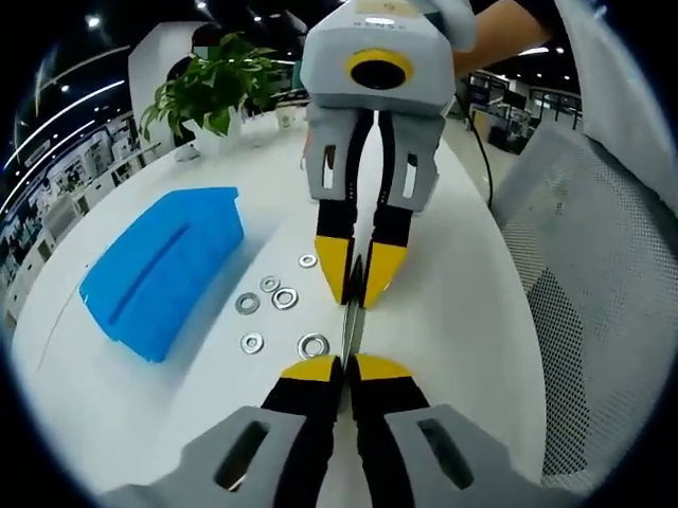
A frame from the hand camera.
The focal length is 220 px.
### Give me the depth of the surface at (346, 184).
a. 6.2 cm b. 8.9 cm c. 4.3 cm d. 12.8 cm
d.

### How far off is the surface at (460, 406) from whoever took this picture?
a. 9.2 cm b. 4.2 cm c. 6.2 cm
a.

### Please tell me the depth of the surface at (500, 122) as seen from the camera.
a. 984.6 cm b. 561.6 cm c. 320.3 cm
c.

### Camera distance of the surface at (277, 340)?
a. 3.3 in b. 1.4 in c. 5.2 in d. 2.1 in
c.

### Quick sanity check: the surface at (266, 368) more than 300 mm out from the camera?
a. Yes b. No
b.

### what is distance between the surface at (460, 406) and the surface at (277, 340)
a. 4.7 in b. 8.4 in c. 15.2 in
a.

